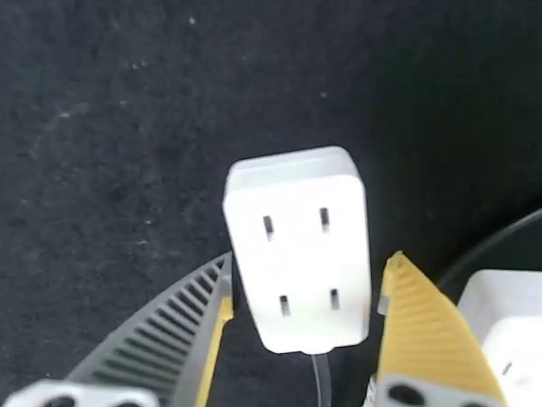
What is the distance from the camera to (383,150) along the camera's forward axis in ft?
0.297

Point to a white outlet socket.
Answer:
(297,246)

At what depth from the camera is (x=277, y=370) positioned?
133 mm

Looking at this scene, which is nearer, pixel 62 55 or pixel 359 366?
pixel 62 55

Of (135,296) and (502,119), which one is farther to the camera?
(135,296)

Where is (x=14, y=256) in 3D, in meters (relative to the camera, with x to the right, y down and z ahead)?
(-0.068, 0.014, 0.107)

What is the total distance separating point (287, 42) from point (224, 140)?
24 millimetres

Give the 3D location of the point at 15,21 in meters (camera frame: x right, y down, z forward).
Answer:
(-0.048, -0.034, 0.076)

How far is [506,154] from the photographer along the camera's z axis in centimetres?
9.1

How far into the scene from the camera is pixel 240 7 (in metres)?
0.075

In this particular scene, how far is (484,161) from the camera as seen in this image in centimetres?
9.2

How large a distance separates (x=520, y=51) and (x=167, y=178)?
0.252 feet

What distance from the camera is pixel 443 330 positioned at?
0.292 ft

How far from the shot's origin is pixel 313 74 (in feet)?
0.267

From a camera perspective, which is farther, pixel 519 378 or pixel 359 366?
pixel 359 366

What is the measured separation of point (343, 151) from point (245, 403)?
0.101 metres

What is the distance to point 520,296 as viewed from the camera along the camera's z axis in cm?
10.2

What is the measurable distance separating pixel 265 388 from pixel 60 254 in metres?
0.079
